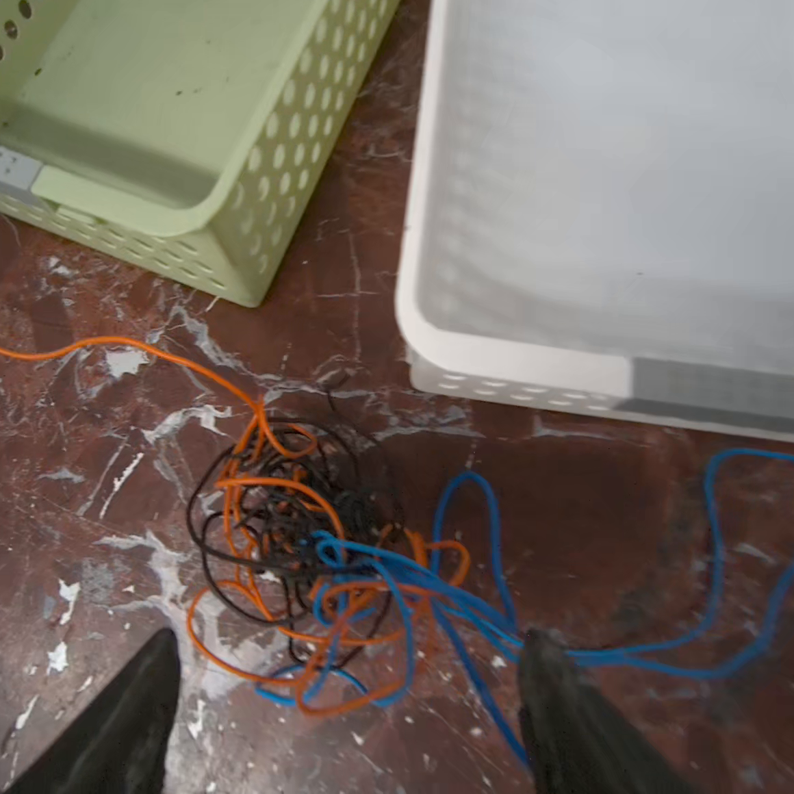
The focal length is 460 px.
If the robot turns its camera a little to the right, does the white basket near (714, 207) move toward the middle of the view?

Yes

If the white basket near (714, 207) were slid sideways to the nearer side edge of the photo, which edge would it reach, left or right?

Right

